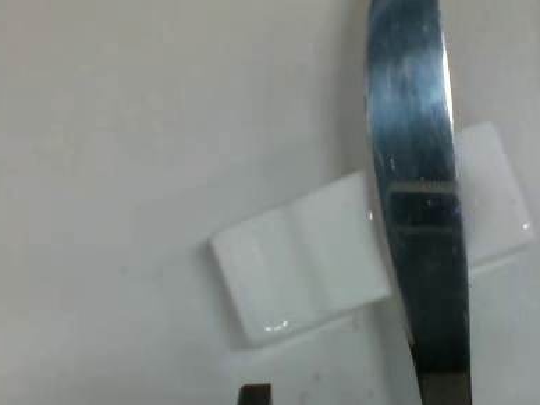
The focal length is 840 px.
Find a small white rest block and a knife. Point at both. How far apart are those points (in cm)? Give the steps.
Small white rest block: at (301, 265), depth: about 20.6 cm
Knife: at (407, 66), depth: about 19.6 cm
Difference across the image: about 5.2 cm
Depth difference = 20.6 - 19.6 = 1.0 cm
Total distance = sqrt(difference across the image^2 + depth difference^2) = sqrt(5.2^2 + 1.0^2) = 5.3 cm
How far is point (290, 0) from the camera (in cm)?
21.8
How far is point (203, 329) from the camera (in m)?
0.22
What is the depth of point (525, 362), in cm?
21.2
